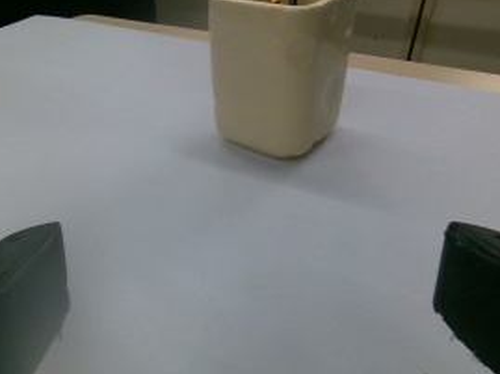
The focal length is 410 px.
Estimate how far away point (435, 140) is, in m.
0.321
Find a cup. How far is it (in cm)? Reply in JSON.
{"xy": [281, 71], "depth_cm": 25.8}
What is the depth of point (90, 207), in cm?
27.9
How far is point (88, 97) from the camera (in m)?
0.416
